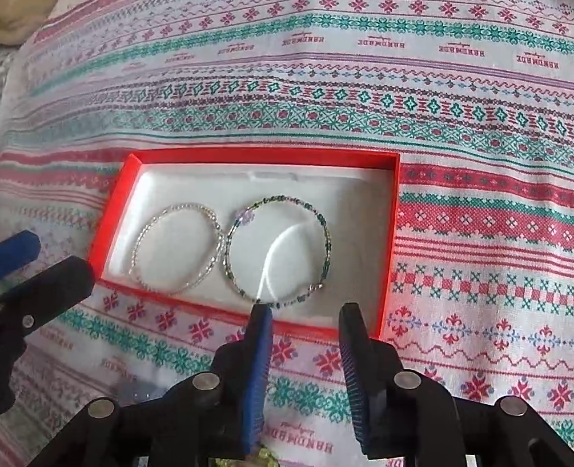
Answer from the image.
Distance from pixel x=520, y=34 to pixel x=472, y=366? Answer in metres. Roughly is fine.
The direct distance between pixel x=472, y=366 and pixel x=520, y=34 works out to 0.28 m.
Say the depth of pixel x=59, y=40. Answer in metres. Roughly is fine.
The distance between the lens and pixel x=59, y=40 is 0.44 m.
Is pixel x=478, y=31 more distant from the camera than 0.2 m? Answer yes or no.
Yes
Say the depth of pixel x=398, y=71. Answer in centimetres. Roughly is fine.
The range from the camera to pixel x=398, y=71 is 26 cm.
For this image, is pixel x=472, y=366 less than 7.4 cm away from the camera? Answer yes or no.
No
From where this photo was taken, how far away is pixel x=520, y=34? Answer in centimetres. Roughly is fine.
Looking through the camera, pixel x=520, y=34 is about 22 cm away.
